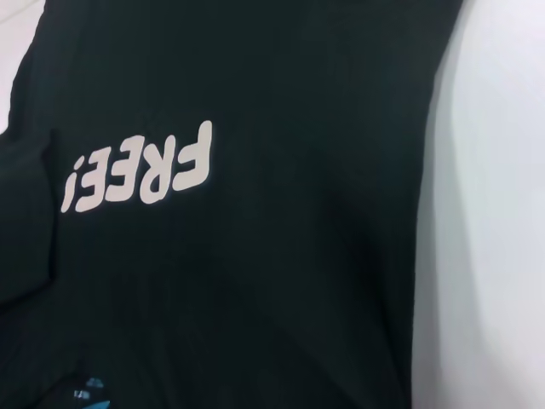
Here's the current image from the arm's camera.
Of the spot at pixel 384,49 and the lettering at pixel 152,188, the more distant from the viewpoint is the lettering at pixel 152,188.
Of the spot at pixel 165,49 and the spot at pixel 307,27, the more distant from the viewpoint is the spot at pixel 165,49.
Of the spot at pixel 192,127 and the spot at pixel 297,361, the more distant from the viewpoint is the spot at pixel 192,127.
